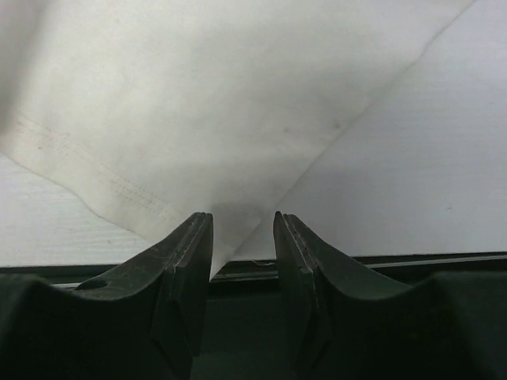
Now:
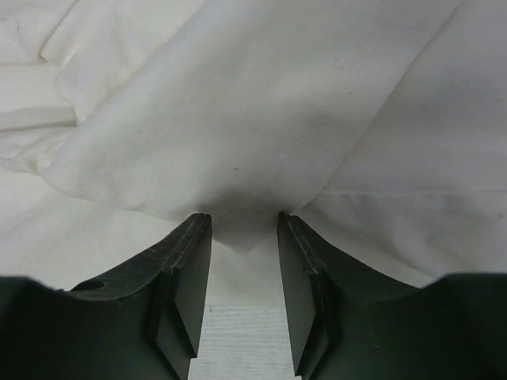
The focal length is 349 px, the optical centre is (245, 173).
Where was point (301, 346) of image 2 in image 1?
on the gripper
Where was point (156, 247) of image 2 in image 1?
on the gripper
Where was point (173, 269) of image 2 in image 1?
on the gripper
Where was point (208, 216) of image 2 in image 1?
on the gripper
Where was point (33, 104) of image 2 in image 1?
out of view
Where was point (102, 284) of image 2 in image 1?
on the gripper
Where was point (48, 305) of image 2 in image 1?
on the gripper
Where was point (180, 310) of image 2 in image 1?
on the gripper
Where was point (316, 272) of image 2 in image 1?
on the gripper
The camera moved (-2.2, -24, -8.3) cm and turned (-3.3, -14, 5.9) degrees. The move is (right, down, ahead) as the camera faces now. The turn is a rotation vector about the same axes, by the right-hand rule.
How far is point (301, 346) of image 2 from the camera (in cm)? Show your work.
In image 1: it moves with the camera, so can't triangulate
Depth ≈ 9.2 cm
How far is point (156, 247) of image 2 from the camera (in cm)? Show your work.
In image 1: it moves with the camera, so can't triangulate
Depth ≈ 9.9 cm
